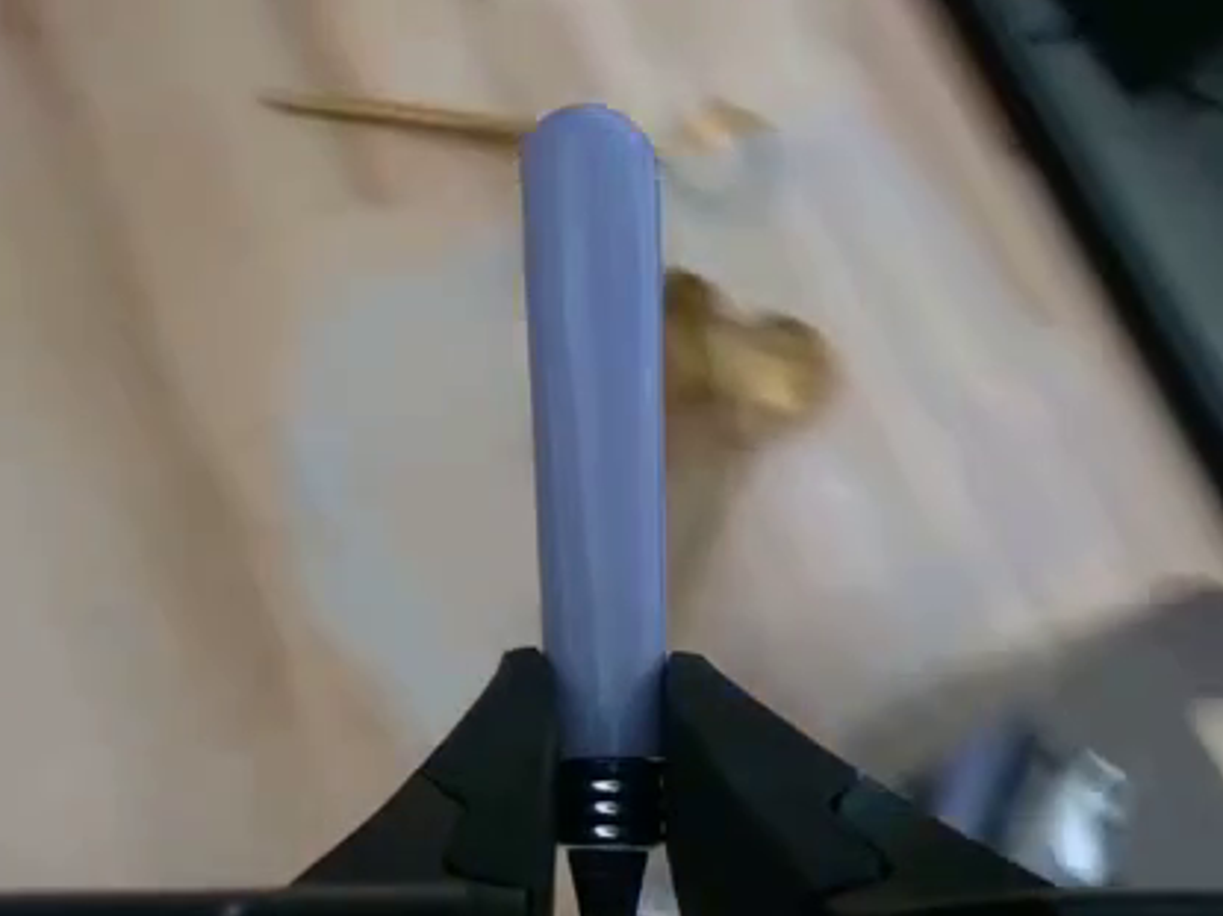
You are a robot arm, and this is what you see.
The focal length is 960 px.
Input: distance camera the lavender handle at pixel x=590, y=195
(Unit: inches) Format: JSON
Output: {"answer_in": 4.4}
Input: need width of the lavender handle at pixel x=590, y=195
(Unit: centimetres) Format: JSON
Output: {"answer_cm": 1.4}
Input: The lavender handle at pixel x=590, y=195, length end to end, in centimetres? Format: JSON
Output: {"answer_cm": 7.6}
